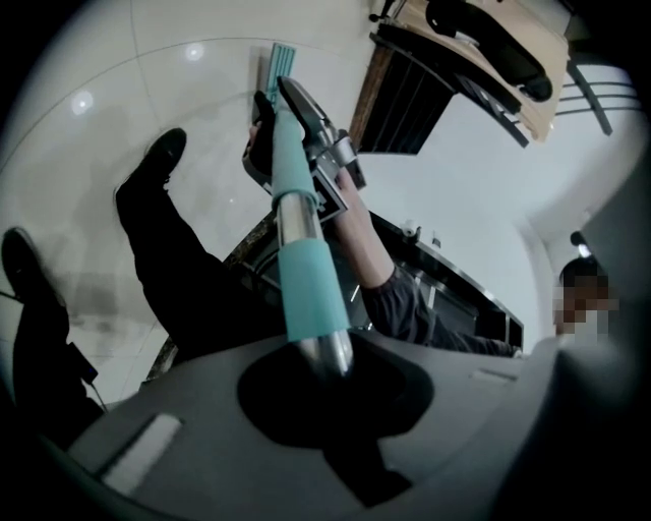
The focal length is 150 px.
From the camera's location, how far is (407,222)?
39.63 inches

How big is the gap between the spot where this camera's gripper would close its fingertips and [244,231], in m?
0.94

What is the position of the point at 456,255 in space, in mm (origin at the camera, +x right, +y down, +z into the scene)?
(1157, -41, 1131)

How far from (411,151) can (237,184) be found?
85.38 inches

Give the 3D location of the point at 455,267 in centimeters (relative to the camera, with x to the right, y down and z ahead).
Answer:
(105.7, 5.5, 104.5)

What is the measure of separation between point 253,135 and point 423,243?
49.24 inches

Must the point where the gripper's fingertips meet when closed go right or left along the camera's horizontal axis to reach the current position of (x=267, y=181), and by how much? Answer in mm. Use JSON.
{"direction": "left", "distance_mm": 82}

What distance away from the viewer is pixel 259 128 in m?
0.15

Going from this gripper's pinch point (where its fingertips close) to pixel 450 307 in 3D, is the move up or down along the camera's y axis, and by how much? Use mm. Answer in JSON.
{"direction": "down", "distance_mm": 388}

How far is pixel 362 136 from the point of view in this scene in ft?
4.41

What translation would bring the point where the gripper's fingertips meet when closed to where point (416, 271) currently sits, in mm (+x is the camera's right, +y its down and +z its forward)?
(781, 41, 1121)

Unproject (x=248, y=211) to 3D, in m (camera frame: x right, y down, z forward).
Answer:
(-0.455, -0.290, 0.822)

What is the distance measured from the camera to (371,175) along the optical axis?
4.495 ft

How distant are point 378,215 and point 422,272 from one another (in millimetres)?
641

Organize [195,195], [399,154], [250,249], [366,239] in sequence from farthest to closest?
[399,154] → [250,249] → [195,195] → [366,239]

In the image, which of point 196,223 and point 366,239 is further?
point 196,223

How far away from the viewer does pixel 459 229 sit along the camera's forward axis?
4.085 ft

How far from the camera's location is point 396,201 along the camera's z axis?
126.9 cm

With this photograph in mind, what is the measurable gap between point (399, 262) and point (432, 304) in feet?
1.52

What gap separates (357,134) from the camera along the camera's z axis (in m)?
1.29

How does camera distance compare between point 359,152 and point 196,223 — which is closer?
point 196,223

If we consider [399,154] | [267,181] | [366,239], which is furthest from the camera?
[399,154]

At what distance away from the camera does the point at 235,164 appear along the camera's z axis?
59.6 centimetres

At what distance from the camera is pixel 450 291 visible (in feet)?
3.92

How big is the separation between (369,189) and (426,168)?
106.5cm

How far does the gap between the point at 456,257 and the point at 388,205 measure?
77.5 cm

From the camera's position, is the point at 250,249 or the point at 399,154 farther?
the point at 399,154
